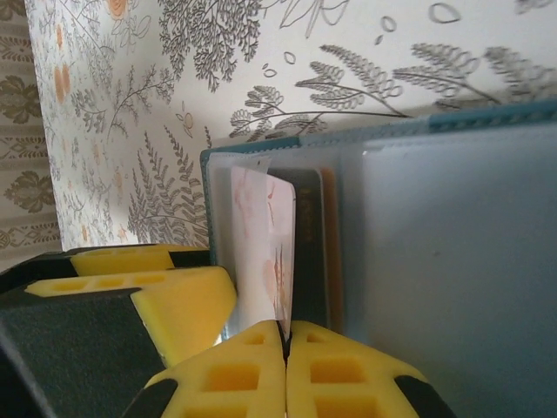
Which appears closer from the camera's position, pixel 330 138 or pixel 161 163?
pixel 330 138

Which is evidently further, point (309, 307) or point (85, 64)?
point (85, 64)

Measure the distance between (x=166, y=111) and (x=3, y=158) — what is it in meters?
0.487

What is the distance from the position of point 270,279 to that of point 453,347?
0.050 metres

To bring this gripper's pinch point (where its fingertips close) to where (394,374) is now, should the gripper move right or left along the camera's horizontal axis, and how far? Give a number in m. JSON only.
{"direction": "right", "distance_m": 0.020}

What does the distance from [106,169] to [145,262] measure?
0.535ft

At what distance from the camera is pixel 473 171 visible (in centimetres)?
6.7

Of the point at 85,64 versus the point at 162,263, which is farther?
the point at 85,64

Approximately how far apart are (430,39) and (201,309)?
10.2cm

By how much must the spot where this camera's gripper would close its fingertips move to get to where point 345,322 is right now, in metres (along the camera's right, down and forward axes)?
(0.018, -0.002, 0.006)

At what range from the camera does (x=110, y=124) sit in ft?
0.825

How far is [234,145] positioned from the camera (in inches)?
5.27

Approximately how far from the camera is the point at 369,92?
0.088m

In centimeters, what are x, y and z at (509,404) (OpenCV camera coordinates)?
(4.7, 4.1, 7.0)

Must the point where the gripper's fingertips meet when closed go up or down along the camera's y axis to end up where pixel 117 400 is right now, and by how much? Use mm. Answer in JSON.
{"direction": "down", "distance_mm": 19}

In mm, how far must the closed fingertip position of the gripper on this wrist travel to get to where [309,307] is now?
14

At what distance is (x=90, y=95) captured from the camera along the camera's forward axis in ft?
0.922

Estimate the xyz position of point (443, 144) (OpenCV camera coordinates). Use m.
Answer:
(0.034, -0.013, 0.071)

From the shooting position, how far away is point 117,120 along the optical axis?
9.38 inches

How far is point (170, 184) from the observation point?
0.188m

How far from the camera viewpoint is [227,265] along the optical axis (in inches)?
5.33

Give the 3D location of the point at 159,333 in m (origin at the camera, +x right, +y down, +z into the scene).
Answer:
(-0.036, 0.037, 0.100)

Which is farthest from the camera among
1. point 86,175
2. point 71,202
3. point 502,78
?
point 71,202

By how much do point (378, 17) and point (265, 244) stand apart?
6.7 cm

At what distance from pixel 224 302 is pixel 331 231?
0.053m

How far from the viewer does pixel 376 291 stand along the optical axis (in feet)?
0.290

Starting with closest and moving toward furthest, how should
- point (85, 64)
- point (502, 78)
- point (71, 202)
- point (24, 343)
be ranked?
point (502, 78) < point (24, 343) < point (85, 64) < point (71, 202)
